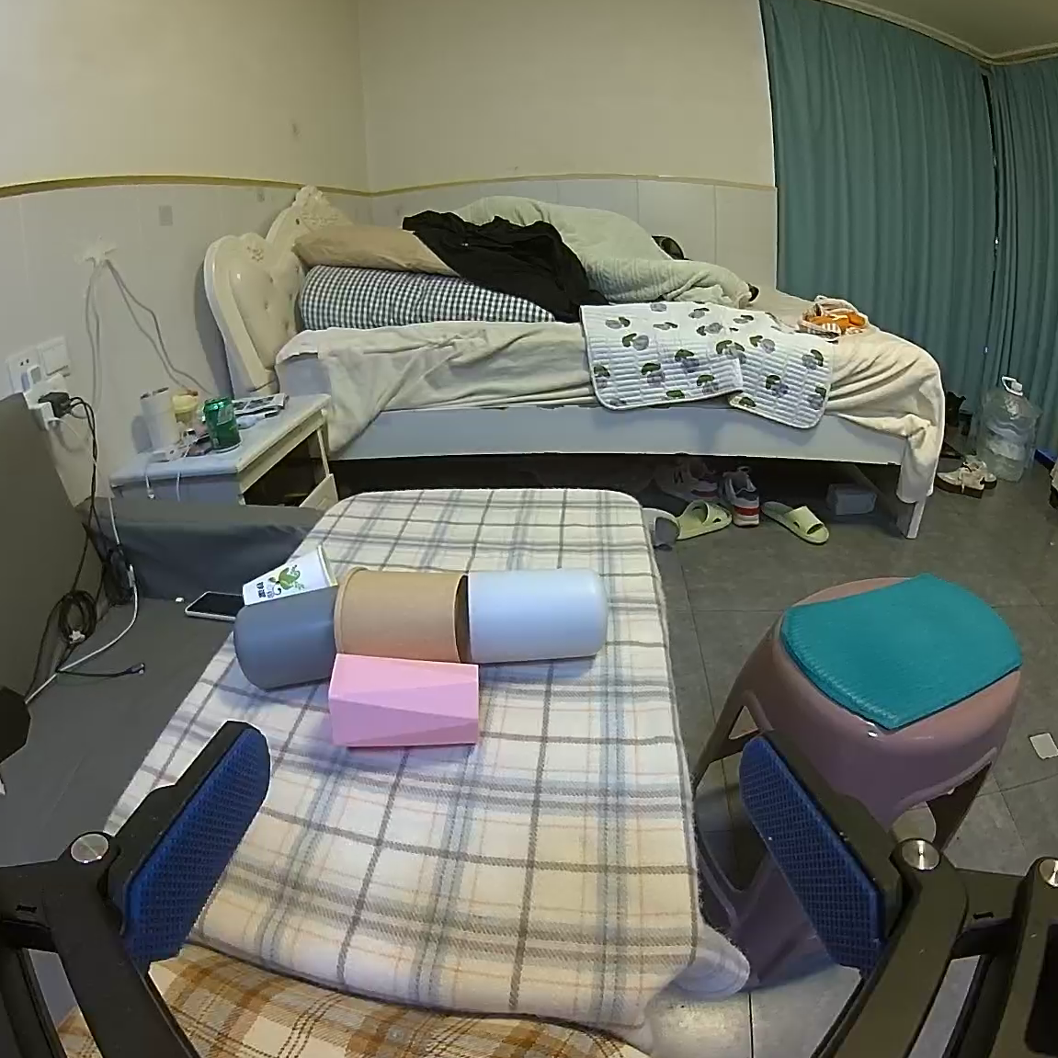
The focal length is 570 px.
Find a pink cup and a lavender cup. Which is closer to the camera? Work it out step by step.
Pink cup: pixel (404, 701), depth ≈ 34.9 cm
Lavender cup: pixel (536, 614), depth ≈ 41.3 cm
Compare the depths: 34.9 < 41.3
Closer to the camera: pink cup
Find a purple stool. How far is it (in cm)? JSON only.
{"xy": [870, 756], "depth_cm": 40.2}
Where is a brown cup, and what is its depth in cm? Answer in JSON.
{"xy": [400, 614], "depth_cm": 39.2}
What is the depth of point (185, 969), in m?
0.213
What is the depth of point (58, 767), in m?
0.564
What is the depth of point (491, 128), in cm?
221.3
